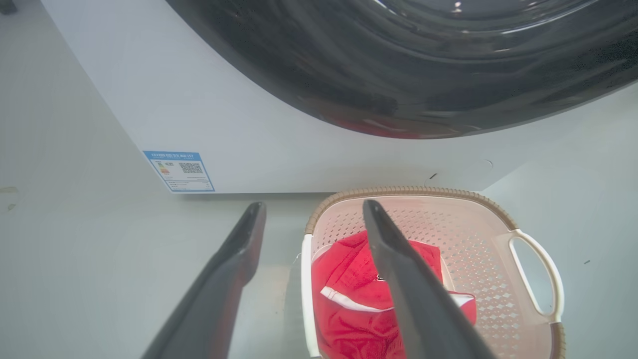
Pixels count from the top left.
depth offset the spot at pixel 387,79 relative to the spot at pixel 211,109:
-0.060 metres
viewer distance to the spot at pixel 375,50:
0.173 metres
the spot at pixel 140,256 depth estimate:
0.375 metres
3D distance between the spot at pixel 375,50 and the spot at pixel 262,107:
0.125 metres
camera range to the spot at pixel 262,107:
0.249 metres
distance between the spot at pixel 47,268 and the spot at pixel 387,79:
0.525 metres
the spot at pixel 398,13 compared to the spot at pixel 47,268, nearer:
the spot at pixel 398,13
